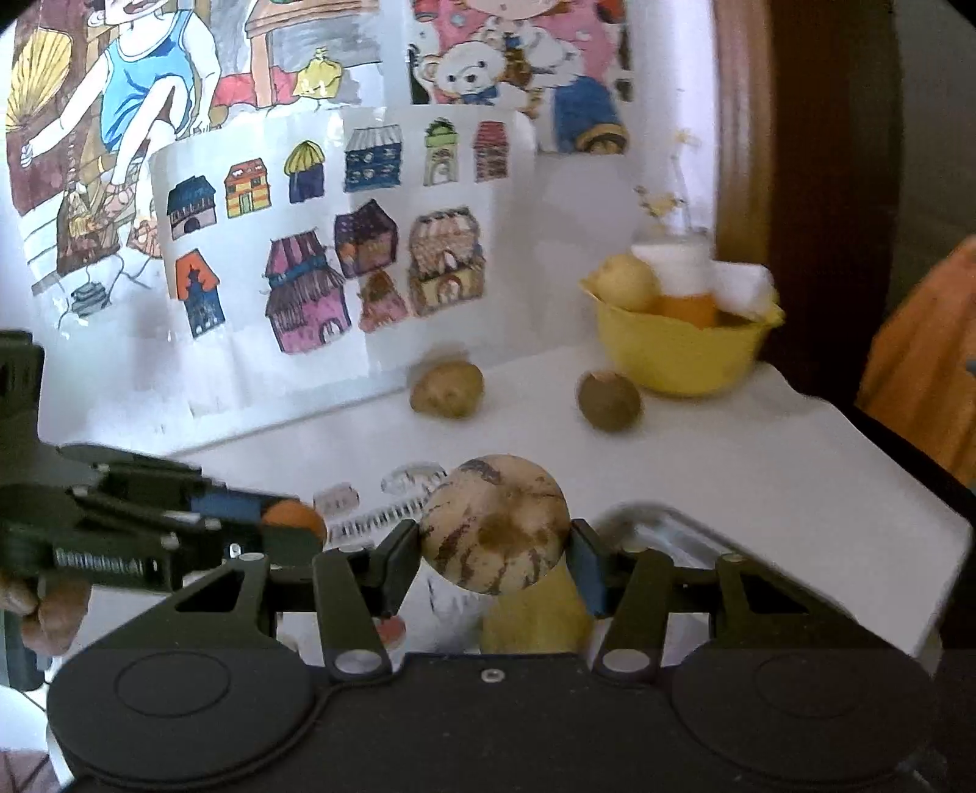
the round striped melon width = 1.7 inches
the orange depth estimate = 7.1 inches
